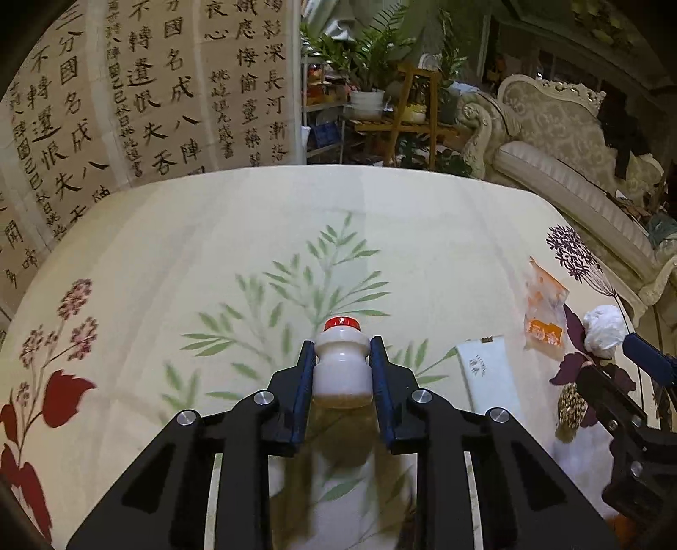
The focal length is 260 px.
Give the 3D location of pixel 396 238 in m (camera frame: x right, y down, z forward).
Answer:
(0.046, -0.038, 0.212)

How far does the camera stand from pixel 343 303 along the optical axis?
0.167 metres

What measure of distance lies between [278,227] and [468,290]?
6.41 inches

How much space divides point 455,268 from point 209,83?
0.793 m

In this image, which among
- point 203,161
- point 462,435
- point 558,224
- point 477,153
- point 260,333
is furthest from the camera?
point 477,153

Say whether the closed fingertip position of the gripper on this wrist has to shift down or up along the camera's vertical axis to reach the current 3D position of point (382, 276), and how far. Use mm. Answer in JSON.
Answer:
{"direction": "up", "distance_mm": 40}

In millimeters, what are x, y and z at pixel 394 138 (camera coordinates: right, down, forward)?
(226, -628, 979)

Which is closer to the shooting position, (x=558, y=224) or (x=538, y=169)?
(x=558, y=224)

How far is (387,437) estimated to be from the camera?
0.065 meters

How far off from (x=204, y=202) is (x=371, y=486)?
0.293 meters

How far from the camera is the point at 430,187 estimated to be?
28.0cm

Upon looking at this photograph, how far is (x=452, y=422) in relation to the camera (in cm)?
6.2

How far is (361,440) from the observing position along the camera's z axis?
0.364ft

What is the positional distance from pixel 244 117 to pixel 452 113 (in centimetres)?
95.5

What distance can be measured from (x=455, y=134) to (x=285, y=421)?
4.479 ft

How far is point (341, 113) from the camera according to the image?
1145mm

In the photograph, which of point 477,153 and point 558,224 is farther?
point 477,153

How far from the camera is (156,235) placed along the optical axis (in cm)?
21.1

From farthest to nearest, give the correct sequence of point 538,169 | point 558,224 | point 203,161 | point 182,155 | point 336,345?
point 538,169, point 203,161, point 182,155, point 558,224, point 336,345

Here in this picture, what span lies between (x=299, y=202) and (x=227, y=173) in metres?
0.137

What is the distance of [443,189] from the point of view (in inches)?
10.98

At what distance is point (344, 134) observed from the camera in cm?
123.9

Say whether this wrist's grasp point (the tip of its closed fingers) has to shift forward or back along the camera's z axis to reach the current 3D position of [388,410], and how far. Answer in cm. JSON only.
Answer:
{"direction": "back", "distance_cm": 5.8}

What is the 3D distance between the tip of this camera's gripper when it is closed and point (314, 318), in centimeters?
3.5

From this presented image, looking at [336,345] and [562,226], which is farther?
[562,226]

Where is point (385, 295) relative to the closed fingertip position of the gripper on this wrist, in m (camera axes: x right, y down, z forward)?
(0.030, -0.027, 0.041)

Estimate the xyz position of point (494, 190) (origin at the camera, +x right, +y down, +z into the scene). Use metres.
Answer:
(0.209, -0.128, 0.295)
